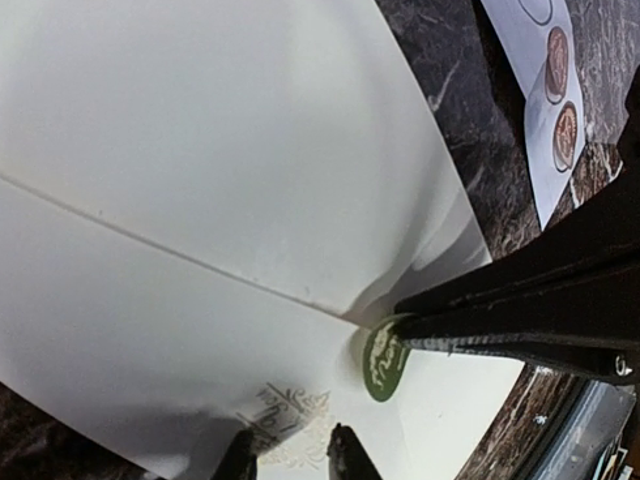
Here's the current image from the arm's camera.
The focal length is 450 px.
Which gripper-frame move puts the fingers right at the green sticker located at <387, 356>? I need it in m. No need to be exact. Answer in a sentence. The fingertips need to go 0.03 metres right, 0.00 metres up and 0.03 metres forward.
